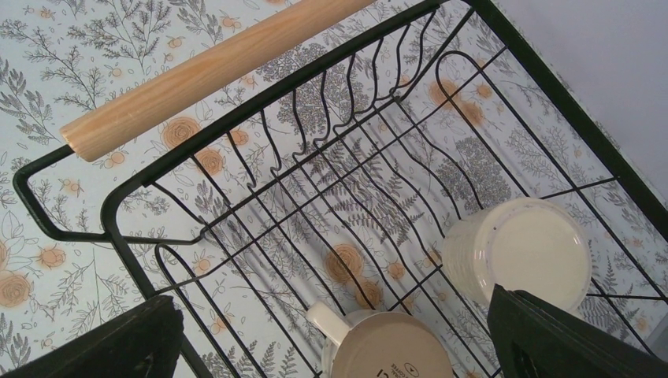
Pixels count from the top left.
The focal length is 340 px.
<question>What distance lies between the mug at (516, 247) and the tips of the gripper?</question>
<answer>8.9 inches.</answer>
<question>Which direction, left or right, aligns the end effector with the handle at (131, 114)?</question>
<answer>Left.</answer>
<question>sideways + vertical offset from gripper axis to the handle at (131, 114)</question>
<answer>Left: 3.7 inches, up: 1.5 inches.</answer>
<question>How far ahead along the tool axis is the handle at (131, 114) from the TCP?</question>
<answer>3.0 inches.</answer>
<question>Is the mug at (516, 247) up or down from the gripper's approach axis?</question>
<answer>Down.</answer>
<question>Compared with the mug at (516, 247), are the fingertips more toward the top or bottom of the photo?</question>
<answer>Bottom.</answer>
